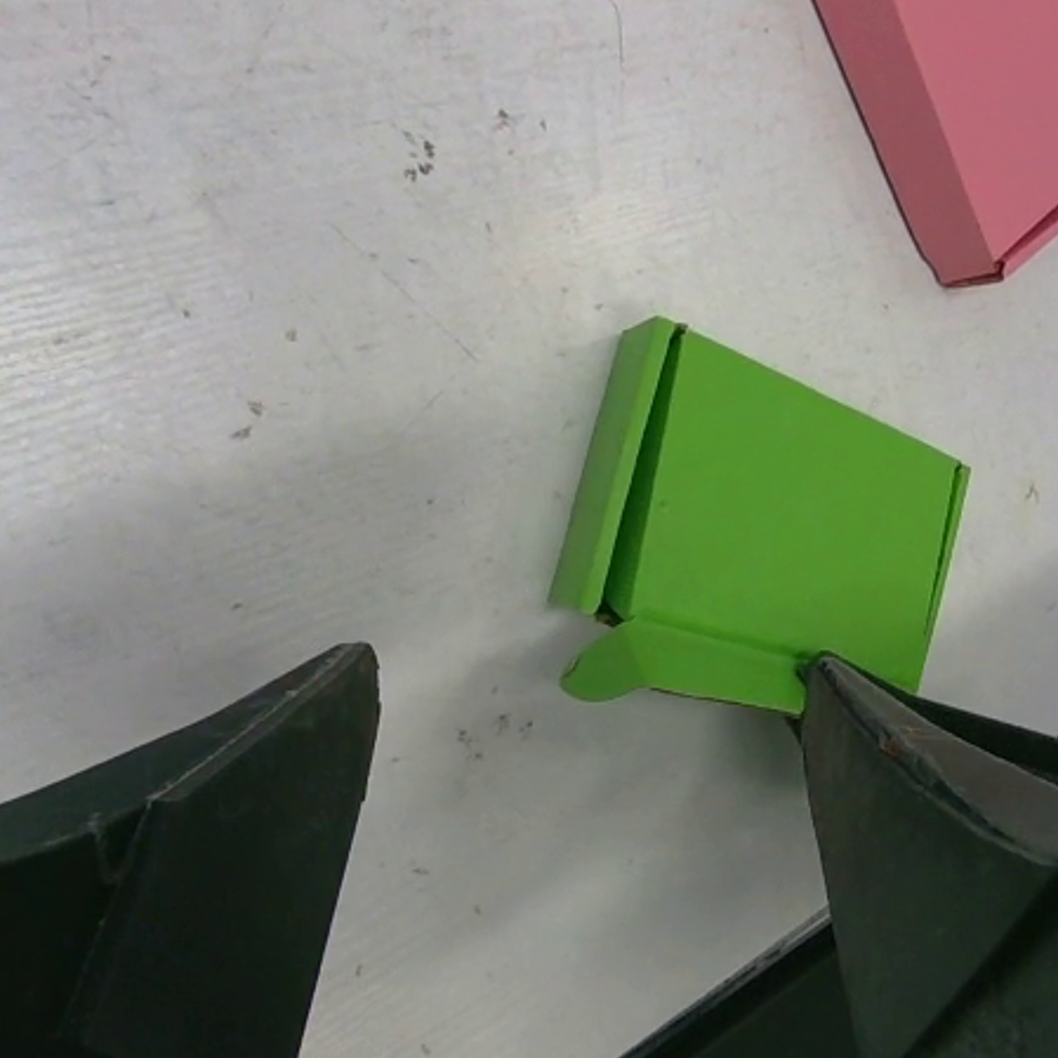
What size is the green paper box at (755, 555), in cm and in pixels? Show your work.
Physical span ≈ 8.8 cm
Edge pixels: (719, 699), (800, 384)
Span in pixels = √((800 - 719)² + (699 - 384)²) = 325 px
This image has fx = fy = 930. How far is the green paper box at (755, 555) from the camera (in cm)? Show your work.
Depth = focal length × physical span / span in pixels = 930 × 8.8 / 325 = 25.2 cm
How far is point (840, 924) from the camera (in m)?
0.12
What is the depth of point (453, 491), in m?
0.24
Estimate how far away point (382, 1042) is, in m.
0.24
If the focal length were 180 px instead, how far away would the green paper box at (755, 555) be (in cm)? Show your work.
Depth = focal length × physical span / span in pixels = 180 × 8.8 / 325 = 4.9 cm
